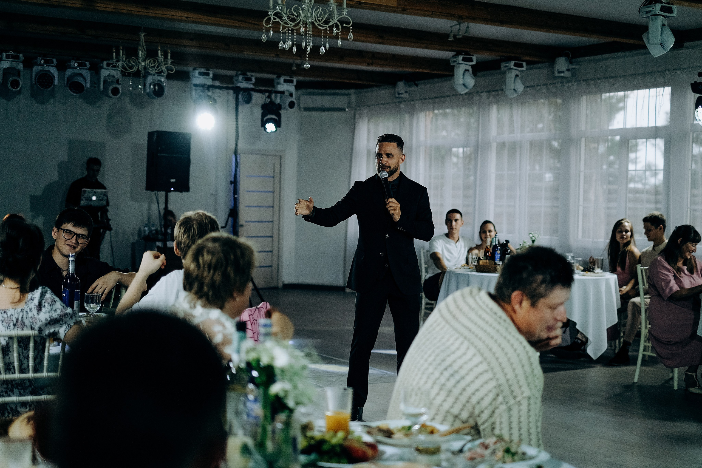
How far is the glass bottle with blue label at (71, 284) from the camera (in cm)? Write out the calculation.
Edge pixels: (74, 253), (74, 311)
Real size ≈ 27.3 cm
Apparent size = 311 − 253 = 58 px
Focal length ≈ 1030 px
Distance = focal length × real size ÷ apparent size = 1030 × 27.3 ÷ 58 = 484.8 cm
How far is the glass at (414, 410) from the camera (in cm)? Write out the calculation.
Edge pixels: (414, 388), (414, 431)
Real size ≈ 12.1 cm
Apparent size = 431 − 388 = 43 px
Distance = focal length × real size ÷ apparent size = 1030 × 12.1 ÷ 43 = 289.8 cm
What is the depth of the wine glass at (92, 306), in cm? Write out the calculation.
Edge pixels: (92, 292), (92, 317)
Real size ≈ 11.5 cm
Apparent size = 317 − 292 = 25 px
Distance = focal length × real size ÷ apparent size = 1030 × 11.5 ÷ 25 = 473.8 cm
